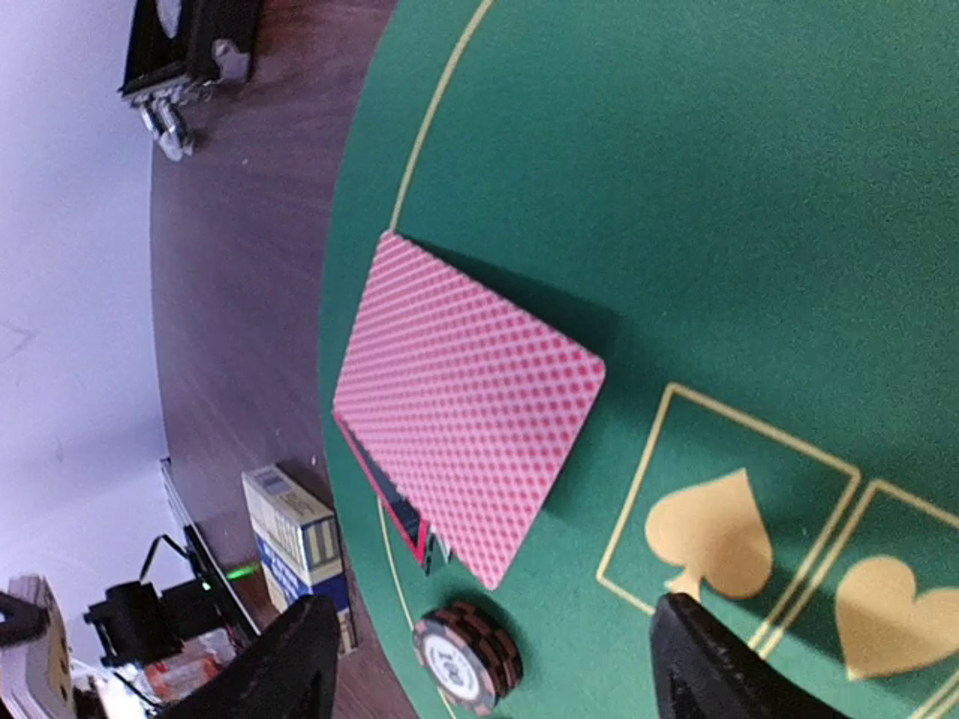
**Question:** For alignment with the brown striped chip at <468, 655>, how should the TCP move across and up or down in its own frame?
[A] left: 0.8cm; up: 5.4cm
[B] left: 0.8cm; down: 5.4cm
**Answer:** B

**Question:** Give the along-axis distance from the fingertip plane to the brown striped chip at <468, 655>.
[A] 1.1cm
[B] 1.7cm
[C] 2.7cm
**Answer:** C

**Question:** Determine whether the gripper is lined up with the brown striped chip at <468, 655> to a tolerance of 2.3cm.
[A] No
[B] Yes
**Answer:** A

